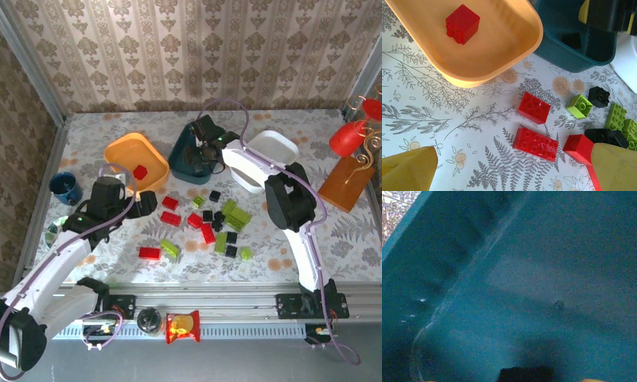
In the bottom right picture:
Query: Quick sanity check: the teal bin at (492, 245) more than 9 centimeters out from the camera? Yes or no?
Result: Yes
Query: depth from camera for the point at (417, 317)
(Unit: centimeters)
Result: Somewhere near 16.2 centimeters.
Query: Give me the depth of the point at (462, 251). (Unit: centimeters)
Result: About 16.4 centimeters.
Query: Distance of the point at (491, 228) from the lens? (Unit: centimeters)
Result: The depth is 17.2 centimeters.
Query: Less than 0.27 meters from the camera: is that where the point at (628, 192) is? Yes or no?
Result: Yes
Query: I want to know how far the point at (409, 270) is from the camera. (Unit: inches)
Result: Looks like 5.3 inches.
